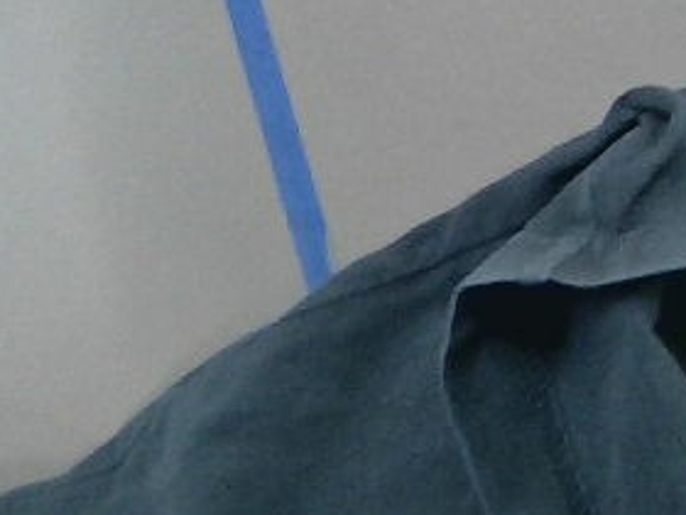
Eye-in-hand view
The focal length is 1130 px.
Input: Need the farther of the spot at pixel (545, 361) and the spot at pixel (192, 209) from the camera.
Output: the spot at pixel (192, 209)
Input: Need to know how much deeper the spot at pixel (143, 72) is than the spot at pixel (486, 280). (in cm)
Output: 8.5 centimeters
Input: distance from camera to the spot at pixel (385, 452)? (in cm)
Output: 25.7 centimeters
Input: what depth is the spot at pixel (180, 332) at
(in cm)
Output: 29.6 centimeters
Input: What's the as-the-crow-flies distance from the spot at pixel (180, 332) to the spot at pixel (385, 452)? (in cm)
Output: 6.8 centimeters
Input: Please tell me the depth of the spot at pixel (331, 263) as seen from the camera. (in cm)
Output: 27.6 centimeters
